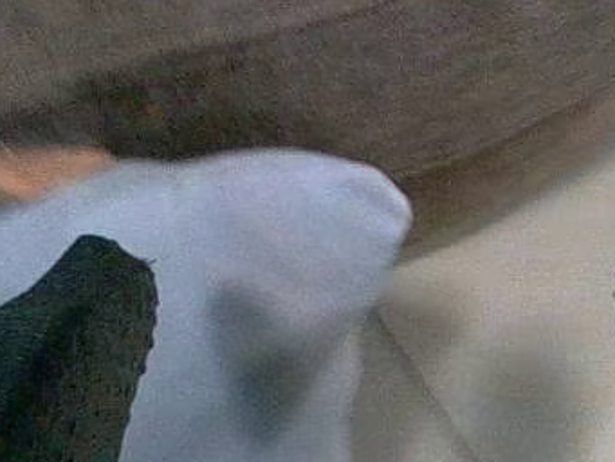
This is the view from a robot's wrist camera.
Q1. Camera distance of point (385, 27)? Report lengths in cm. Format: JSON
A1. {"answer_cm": 21.5}

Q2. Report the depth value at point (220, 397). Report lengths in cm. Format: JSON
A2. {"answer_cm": 18.9}

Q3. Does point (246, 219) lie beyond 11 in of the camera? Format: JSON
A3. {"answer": false}

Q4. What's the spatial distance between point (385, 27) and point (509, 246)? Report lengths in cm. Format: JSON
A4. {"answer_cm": 36.2}

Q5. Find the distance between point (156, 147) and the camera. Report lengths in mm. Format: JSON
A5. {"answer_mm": 232}

